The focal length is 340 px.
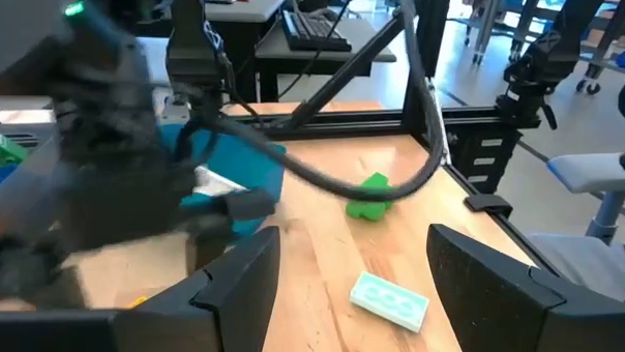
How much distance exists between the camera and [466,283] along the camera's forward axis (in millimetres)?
81

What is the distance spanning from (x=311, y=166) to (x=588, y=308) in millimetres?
456

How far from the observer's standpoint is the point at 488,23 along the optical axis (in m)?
4.106

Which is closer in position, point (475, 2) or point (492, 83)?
point (492, 83)

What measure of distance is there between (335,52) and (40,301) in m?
0.767

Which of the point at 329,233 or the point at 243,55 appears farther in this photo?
the point at 243,55

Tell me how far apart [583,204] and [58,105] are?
7.763 ft

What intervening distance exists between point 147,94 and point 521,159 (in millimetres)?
2561

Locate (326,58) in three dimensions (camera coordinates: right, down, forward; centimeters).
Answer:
(3.4, -28.5, 81.3)

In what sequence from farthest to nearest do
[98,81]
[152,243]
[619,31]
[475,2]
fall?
[475,2]
[619,31]
[152,243]
[98,81]

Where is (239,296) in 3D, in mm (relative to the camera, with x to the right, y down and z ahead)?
(-15, 25, 70)

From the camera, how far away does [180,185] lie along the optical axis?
0.525 feet

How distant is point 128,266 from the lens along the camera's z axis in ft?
1.092

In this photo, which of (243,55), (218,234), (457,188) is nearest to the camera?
(218,234)

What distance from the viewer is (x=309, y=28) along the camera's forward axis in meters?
0.904

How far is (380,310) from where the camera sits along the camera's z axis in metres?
0.287

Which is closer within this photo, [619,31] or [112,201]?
[112,201]

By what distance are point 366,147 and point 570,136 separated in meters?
2.860

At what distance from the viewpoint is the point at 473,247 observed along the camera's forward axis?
84mm

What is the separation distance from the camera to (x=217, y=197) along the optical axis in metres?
0.223

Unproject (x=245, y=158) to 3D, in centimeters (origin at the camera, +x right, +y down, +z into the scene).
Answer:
(-8.6, -2.2, 43.6)

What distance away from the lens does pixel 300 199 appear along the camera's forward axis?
43.5 centimetres

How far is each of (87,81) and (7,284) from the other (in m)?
0.110
